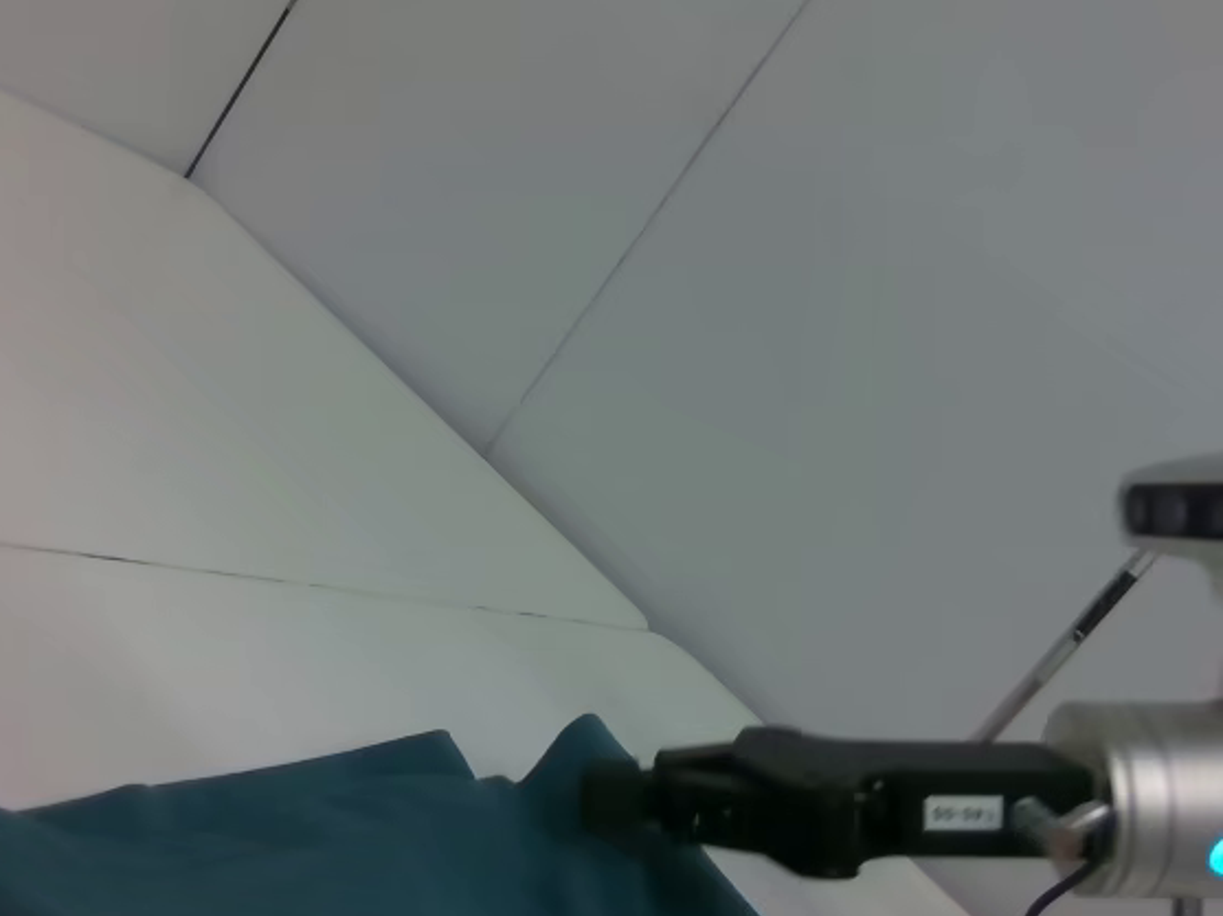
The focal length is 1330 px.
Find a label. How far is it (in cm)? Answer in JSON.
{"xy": [947, 813], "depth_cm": 41.7}
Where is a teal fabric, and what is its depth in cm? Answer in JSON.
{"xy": [376, 890], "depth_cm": 39.4}
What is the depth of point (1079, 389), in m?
0.752
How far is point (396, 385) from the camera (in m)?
0.977
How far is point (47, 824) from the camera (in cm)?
32.7
